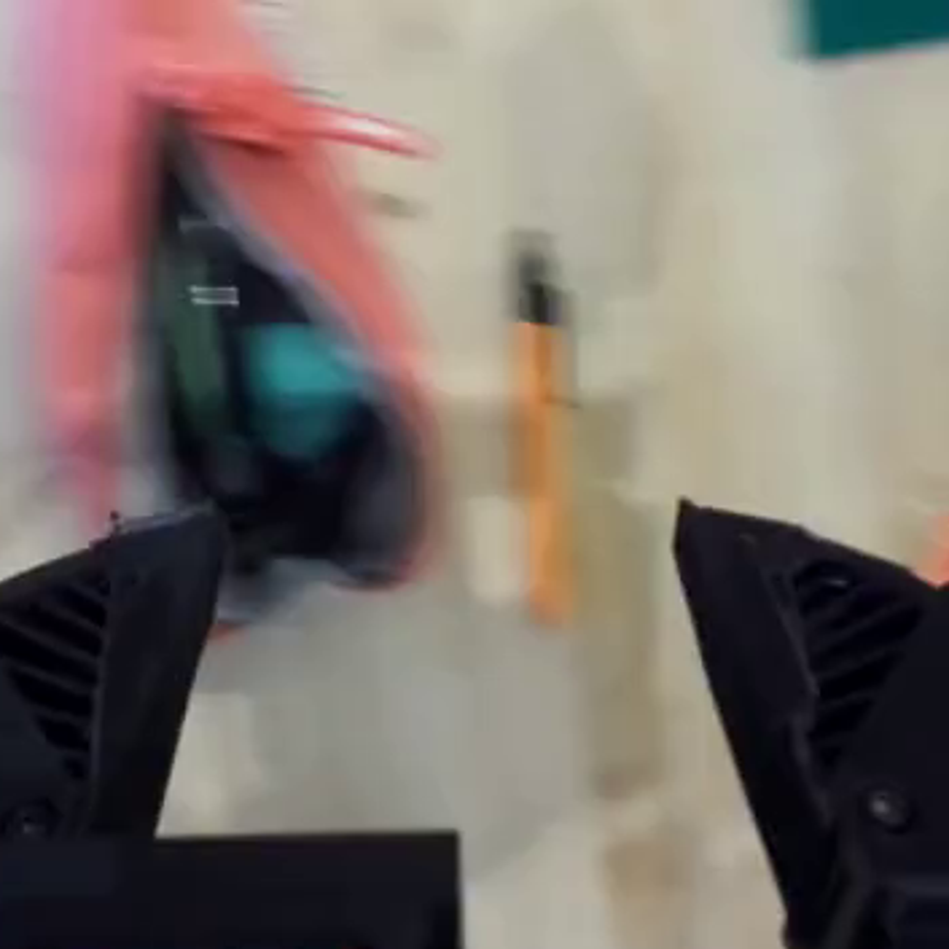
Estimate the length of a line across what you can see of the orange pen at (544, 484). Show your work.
Actual span ≈ 14.0 cm
Endpoints: (537, 243), (548, 622)
Span in the image = sqrt((548 - 537)^2 + (622 - 243)^2) = 379 px
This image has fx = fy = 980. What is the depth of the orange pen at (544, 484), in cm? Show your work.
Distance = focal length * actual span / span in the image = 980 * 14.0 / 379 = 36.2 cm
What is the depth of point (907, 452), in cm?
38.7
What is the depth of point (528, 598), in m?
0.37
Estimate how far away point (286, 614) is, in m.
0.36
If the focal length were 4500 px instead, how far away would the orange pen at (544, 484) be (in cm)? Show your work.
Distance = focal length * actual span / span in the image = 4500 * 14.0 / 379 = 166.2 cm
